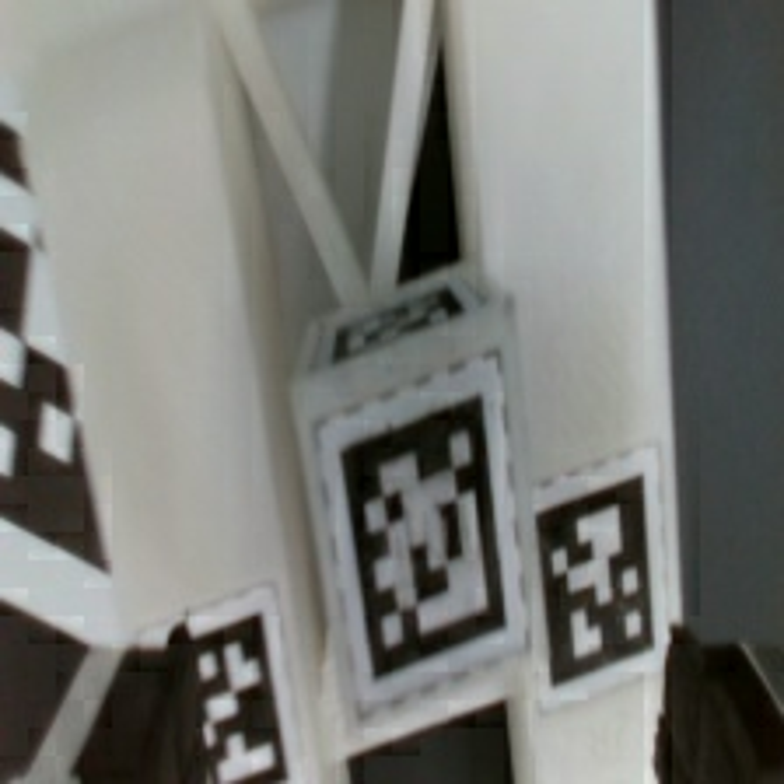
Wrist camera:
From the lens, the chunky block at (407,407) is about 7.6 centimeters away.
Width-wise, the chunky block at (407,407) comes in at 2.9 centimeters.
